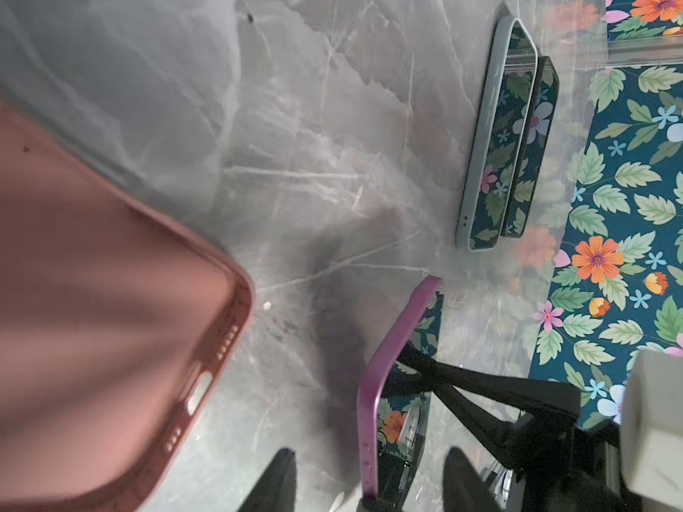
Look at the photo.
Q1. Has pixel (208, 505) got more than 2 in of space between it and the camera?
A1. Yes

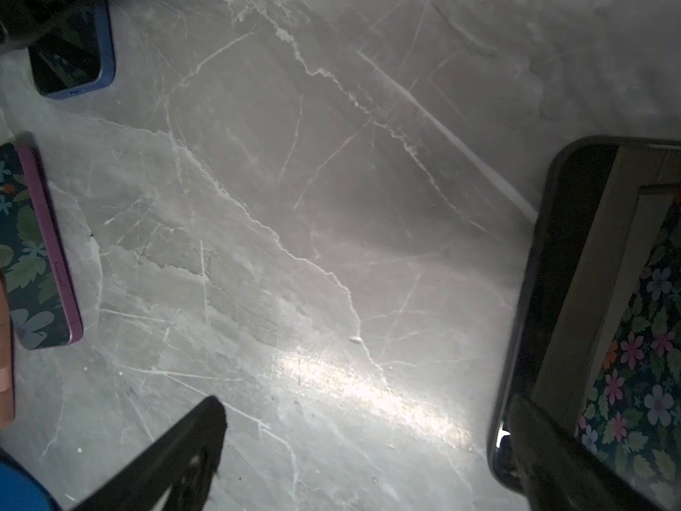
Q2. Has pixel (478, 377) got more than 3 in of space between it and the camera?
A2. Yes

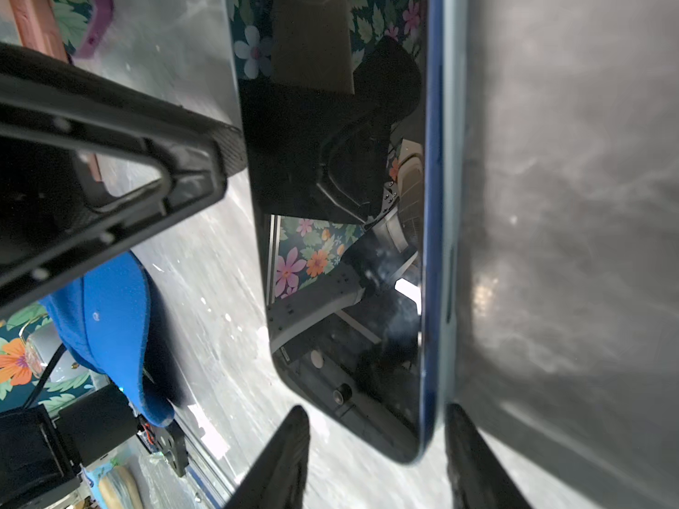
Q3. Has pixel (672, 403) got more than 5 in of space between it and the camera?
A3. No

